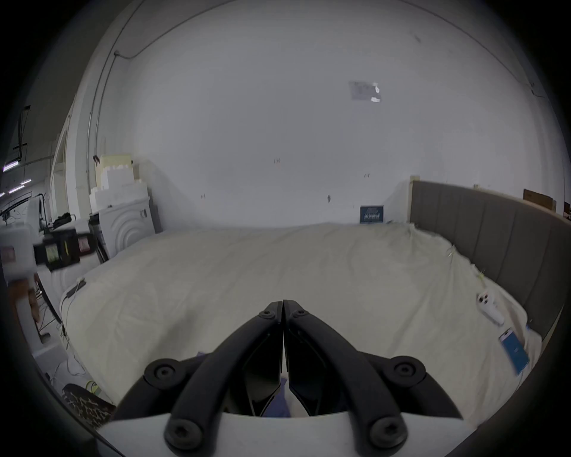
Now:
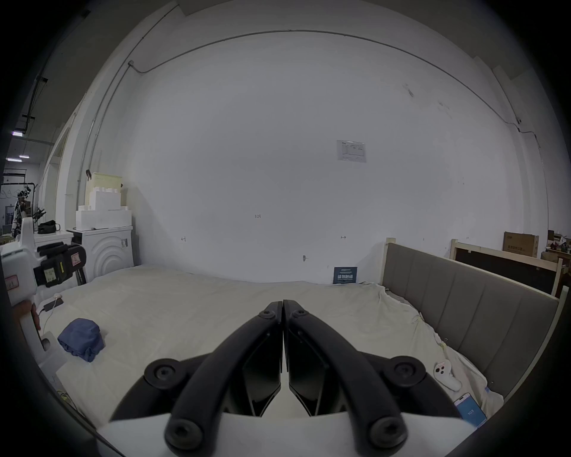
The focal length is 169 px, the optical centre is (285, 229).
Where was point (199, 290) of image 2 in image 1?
[218, 239]
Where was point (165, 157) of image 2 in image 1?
[170, 127]
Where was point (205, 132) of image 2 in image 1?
[206, 96]
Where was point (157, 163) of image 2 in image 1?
[163, 134]
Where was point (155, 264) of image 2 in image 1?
[176, 228]
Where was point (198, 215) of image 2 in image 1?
[210, 172]
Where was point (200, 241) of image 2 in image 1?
[215, 196]
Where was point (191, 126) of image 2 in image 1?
[191, 93]
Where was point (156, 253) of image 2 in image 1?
[175, 217]
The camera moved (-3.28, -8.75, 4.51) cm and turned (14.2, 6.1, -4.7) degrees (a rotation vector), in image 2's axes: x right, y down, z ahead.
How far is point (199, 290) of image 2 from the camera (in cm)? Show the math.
Same point in image 1: (218, 239)
Lens distortion: too large to triangulate
Estimated depth ≈ 84.9 cm
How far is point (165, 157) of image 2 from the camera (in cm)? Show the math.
Same point in image 1: (170, 127)
Lens distortion: too large to triangulate
Estimated depth ≈ 116.7 cm
